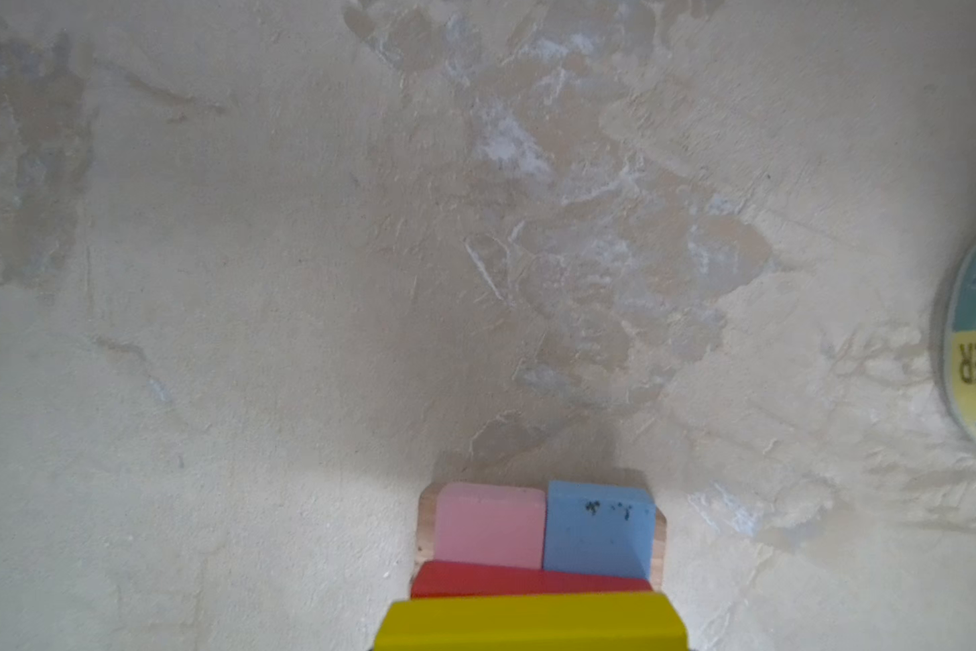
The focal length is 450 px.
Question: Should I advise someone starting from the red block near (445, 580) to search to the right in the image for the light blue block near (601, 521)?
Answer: yes

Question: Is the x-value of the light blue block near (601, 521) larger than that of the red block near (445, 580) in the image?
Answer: yes

